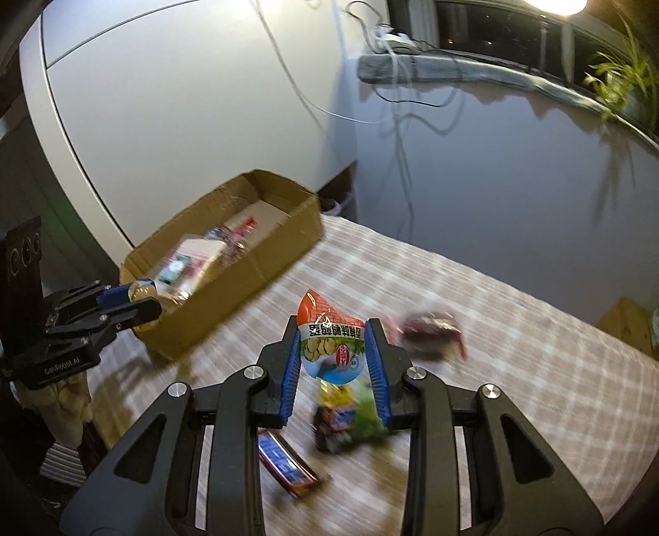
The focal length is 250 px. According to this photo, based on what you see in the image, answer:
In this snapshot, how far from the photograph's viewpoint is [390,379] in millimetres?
75

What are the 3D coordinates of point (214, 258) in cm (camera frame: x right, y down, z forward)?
(-14.1, -0.2, 28.5)

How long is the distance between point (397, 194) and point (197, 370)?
0.693 metres

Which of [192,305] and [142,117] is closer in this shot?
[192,305]

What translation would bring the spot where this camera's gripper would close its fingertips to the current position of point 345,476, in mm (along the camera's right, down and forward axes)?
(10, 131, 15)

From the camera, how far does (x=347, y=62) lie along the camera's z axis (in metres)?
0.516

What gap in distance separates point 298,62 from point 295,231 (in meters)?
0.422

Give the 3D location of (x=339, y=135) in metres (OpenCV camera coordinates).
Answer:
(0.022, -0.341, 0.633)

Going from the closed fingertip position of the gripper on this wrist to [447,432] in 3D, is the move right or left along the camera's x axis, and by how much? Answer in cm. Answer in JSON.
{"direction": "right", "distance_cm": 2.9}

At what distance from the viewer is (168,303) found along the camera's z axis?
0.248 meters

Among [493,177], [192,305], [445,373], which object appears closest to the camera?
[445,373]

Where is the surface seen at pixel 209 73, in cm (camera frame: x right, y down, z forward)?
(-20.1, -31.0, 30.0)

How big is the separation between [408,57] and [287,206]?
17.94 inches

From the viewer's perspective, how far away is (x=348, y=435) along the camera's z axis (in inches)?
6.10

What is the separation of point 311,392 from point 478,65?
0.630 metres

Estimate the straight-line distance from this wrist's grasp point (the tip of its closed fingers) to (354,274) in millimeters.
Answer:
153

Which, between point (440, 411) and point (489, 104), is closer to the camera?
point (440, 411)

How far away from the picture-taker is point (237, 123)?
392 millimetres

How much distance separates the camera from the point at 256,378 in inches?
2.85

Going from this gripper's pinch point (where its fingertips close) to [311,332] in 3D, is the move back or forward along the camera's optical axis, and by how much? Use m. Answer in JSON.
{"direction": "back", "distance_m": 0.021}

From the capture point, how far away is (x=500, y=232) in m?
0.573

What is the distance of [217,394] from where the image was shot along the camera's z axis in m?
0.070

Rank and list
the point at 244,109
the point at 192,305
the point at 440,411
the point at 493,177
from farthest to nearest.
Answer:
1. the point at 493,177
2. the point at 244,109
3. the point at 192,305
4. the point at 440,411

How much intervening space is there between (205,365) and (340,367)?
0.191 metres

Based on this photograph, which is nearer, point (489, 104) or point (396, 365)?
point (396, 365)

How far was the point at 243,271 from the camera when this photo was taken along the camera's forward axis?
0.819 ft

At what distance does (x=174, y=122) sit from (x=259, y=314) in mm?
322
